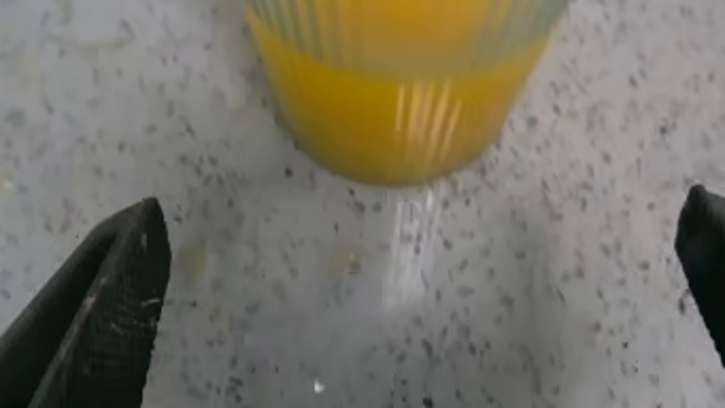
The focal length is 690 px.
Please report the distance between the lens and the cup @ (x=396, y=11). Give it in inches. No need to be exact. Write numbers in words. Five inches
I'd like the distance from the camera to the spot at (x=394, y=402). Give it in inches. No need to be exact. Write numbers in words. Seven inches
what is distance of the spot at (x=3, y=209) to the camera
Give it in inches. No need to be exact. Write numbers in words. Eight inches
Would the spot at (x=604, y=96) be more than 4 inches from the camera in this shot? Yes
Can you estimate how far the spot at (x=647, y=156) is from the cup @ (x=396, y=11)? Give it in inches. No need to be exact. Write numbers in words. Five inches
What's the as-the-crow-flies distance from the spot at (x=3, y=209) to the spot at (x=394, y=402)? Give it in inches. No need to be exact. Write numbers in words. Five inches
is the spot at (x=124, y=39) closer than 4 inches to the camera No
